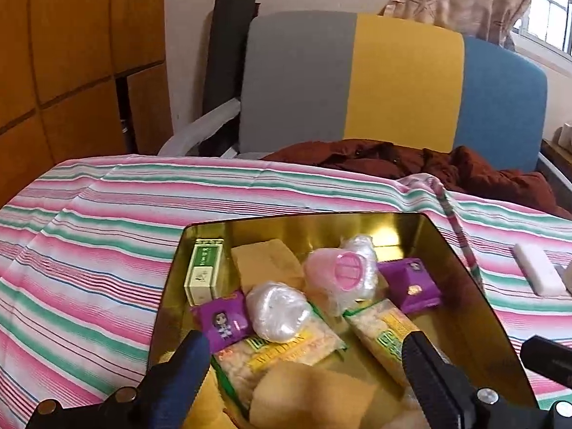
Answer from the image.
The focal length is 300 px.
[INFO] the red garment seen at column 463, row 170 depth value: 29 in.
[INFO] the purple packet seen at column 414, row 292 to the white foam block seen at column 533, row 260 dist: 9 in.
